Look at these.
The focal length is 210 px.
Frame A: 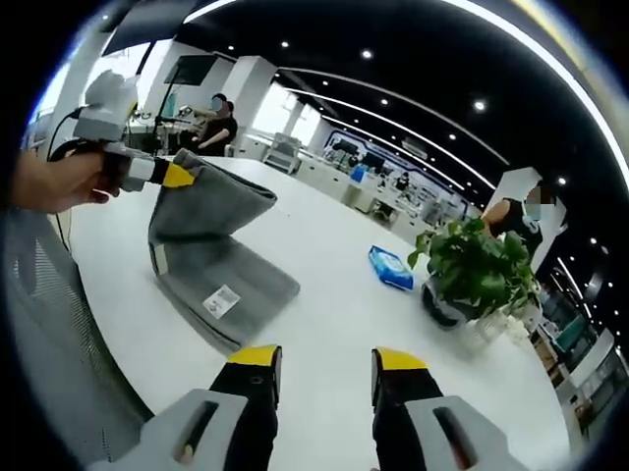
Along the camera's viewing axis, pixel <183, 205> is 226 mm out.
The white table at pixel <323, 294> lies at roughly 384 mm from the camera.
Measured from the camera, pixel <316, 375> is 231 mm away.
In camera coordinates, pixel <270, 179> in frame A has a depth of 942 mm.
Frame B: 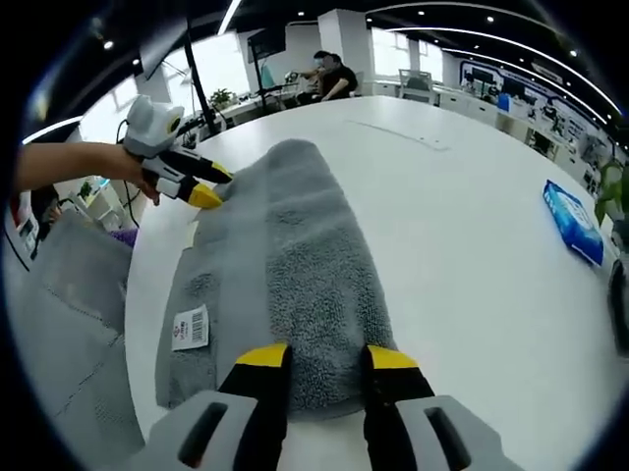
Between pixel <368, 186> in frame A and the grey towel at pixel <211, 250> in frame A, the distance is 3080 mm.
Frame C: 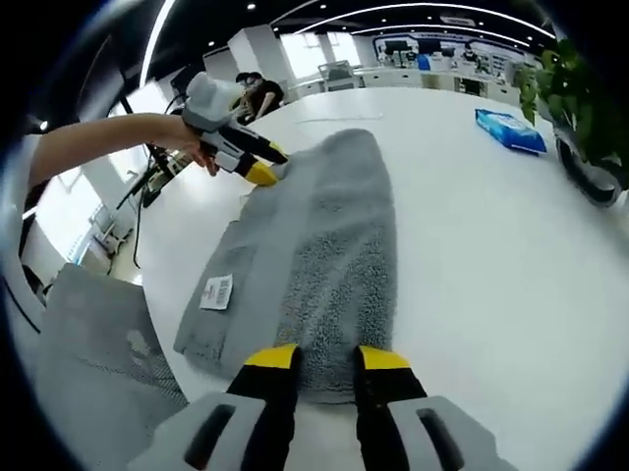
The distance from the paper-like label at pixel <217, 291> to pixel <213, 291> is 6 mm.
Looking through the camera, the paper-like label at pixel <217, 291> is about 170 mm away.
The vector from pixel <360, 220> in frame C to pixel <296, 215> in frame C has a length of 63 mm.
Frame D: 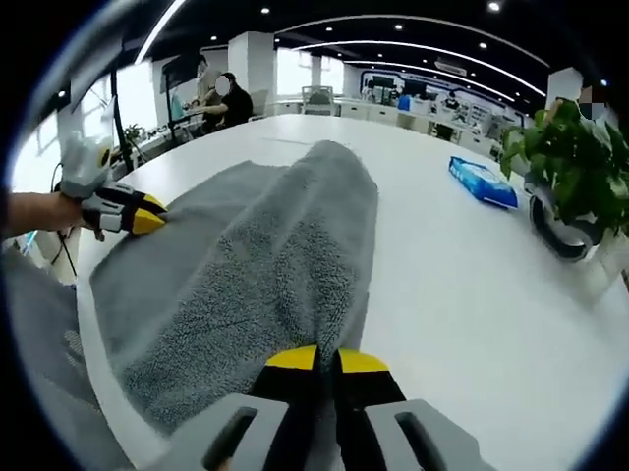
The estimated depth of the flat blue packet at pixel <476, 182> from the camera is 288 mm.
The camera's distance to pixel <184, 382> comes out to 86 mm.
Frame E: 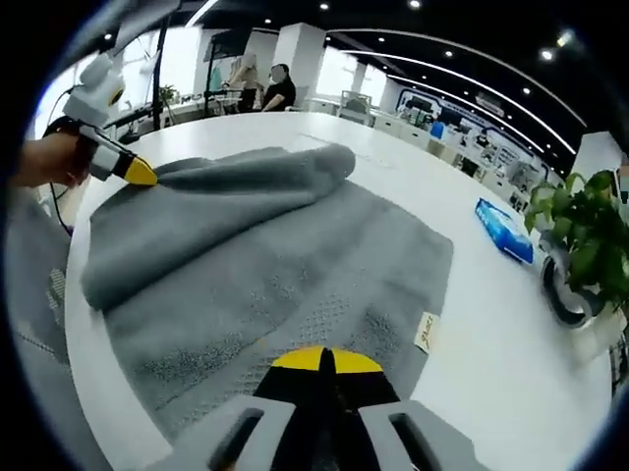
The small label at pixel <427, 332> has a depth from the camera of 141 mm.
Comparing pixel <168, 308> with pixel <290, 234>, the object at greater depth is pixel <290, 234>.
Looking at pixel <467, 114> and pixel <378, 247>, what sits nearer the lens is pixel <378, 247>.
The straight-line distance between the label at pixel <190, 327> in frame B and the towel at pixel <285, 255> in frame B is 96 mm.
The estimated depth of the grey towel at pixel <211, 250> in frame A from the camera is 313 mm.
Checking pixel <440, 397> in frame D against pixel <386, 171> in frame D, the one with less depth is pixel <440, 397> in frame D.
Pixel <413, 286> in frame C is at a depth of 143 mm.
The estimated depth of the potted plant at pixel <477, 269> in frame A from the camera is 389 mm.
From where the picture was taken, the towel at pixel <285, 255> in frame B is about 152 mm away.
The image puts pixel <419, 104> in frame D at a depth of 2179 mm.
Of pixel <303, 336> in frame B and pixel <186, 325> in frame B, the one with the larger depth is pixel <186, 325> in frame B.
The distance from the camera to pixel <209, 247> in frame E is 155 mm.
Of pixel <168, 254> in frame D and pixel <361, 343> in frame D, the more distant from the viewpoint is pixel <168, 254> in frame D.
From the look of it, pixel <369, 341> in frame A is 323 mm from the camera.
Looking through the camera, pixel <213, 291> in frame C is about 172 mm away.
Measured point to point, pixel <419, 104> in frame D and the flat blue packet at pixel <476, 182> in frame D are 2921 mm apart.
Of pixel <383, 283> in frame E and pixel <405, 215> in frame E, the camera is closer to pixel <383, 283> in frame E.
